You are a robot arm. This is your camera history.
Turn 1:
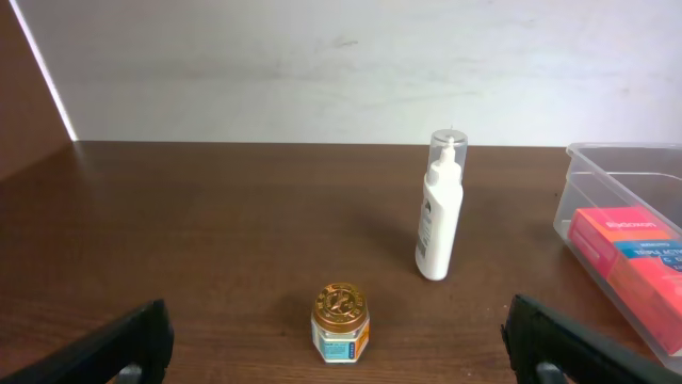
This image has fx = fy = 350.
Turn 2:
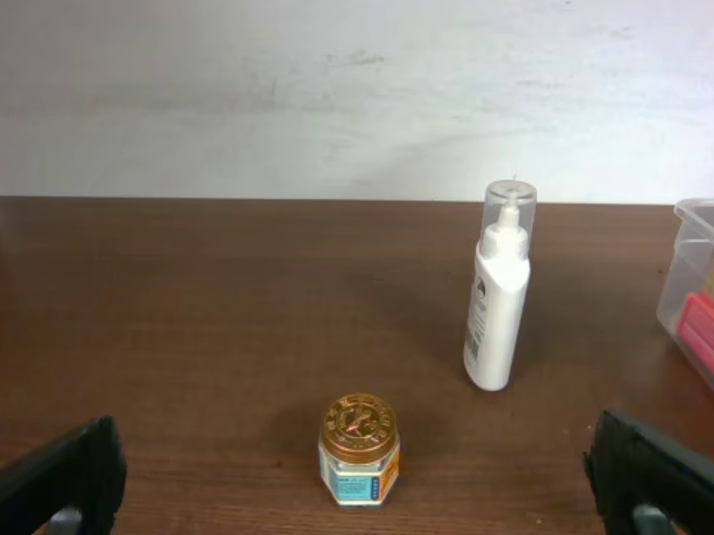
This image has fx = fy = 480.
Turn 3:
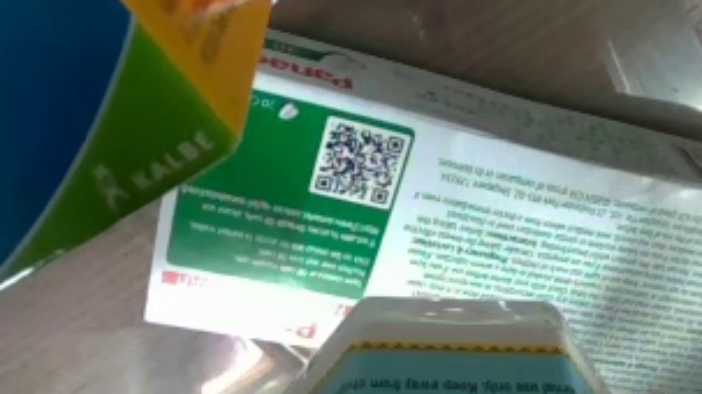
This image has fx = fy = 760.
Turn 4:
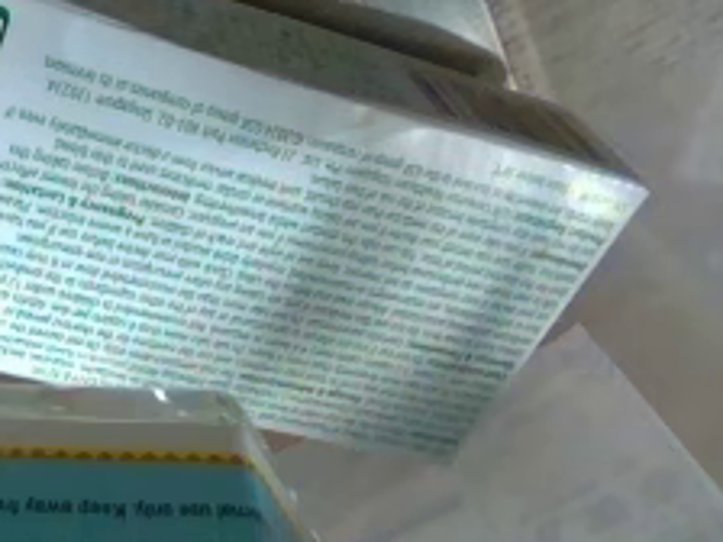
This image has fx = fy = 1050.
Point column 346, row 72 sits 12.9 centimeters from the camera.
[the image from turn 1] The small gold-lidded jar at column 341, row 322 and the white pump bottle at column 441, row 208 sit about 12.7 centimeters from each other.
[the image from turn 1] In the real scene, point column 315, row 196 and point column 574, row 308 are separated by 31.6 centimeters, point to point.
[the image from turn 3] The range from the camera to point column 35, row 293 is 17.5 centimeters.
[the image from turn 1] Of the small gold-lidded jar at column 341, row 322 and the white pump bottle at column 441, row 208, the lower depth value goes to the small gold-lidded jar.
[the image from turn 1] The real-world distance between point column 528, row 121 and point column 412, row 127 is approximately 19.8 centimeters.
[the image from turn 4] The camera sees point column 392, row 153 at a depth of 12.6 centimeters.
